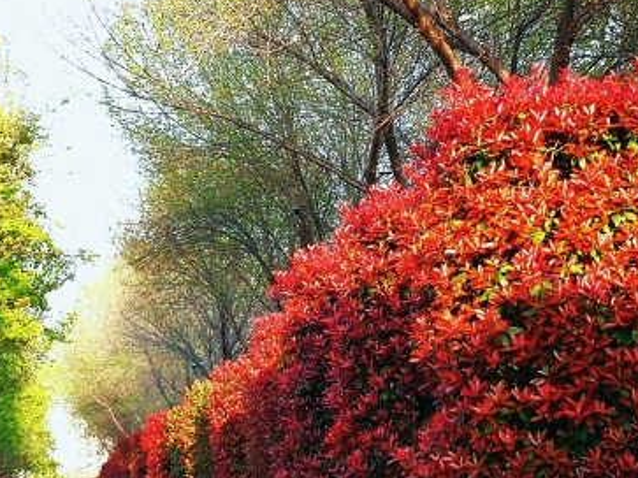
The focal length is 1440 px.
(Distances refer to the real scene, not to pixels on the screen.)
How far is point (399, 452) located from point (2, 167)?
2021 cm

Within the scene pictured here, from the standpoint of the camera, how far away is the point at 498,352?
956 cm

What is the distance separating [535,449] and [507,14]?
11053 mm

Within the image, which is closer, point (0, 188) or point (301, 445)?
point (301, 445)

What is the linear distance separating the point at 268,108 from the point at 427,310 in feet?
48.5

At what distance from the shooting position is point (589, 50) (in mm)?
20788

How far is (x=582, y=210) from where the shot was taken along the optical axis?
32.1 ft

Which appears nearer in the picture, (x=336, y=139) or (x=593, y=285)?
(x=593, y=285)

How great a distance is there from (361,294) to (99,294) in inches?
1780

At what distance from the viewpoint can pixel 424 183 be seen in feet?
35.6

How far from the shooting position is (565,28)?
16420 mm

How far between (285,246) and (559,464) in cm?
2333

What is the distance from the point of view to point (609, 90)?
404 inches

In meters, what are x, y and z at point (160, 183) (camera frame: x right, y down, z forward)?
(-3.36, -1.17, 30.56)

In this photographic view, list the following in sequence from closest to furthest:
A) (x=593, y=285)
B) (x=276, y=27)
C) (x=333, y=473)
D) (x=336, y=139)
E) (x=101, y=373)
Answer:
1. (x=593, y=285)
2. (x=333, y=473)
3. (x=276, y=27)
4. (x=336, y=139)
5. (x=101, y=373)

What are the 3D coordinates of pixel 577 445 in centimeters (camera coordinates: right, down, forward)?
(169, 135, 941)

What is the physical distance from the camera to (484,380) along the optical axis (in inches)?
383

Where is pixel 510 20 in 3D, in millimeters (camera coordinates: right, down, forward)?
(2760, -3152, 20963)

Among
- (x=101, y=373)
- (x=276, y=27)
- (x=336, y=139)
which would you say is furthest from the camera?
(x=101, y=373)

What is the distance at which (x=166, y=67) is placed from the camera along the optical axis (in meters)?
23.8

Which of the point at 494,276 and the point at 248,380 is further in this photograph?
the point at 248,380

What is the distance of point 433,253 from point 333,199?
66.8 ft

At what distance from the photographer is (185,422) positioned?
3338 centimetres
